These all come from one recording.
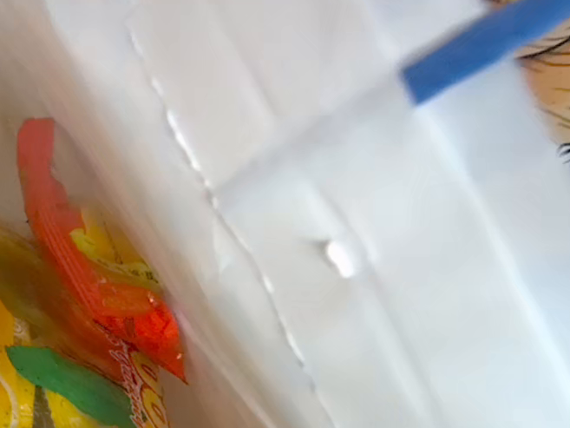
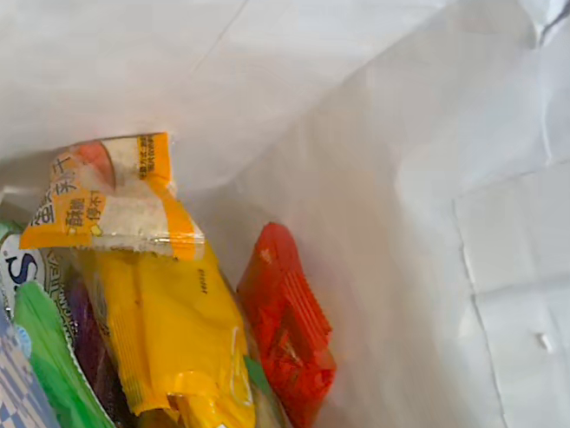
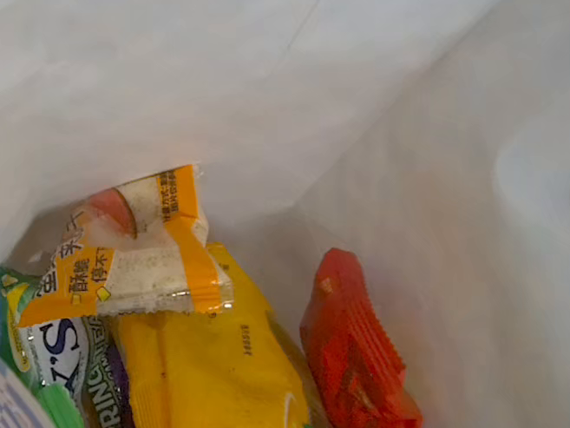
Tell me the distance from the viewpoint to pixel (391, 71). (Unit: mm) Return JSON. {"estimate_mm": 234}
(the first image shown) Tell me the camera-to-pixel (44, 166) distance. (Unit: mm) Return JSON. {"estimate_mm": 197}
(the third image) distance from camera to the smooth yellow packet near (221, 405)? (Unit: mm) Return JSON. {"estimate_mm": 212}
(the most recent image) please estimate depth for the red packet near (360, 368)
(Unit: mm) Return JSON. {"estimate_mm": 280}
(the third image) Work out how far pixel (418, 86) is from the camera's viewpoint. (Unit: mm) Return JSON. {"estimate_mm": 246}
